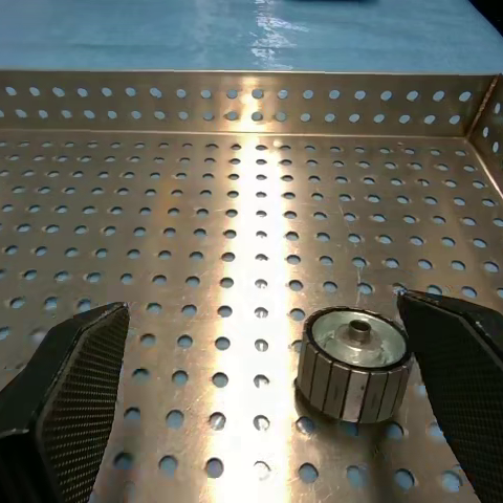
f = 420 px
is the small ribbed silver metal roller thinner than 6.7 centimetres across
Yep.
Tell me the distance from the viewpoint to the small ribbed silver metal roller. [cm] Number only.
13.2
